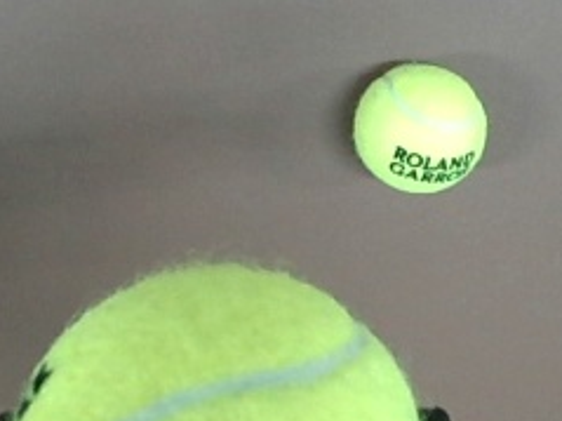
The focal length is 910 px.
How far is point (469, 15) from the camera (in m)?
0.490
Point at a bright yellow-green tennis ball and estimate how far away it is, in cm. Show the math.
Location: (422, 121)
Edges: (353, 128), (485, 128)
Apparent size = 485 - 353 = 132 px
True size: about 6.6 cm
Distance = focal length * true size / apparent size = 910 * 6.6 / 132 = 45.5 cm
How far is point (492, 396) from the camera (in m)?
0.557
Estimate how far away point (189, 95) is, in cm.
50.6
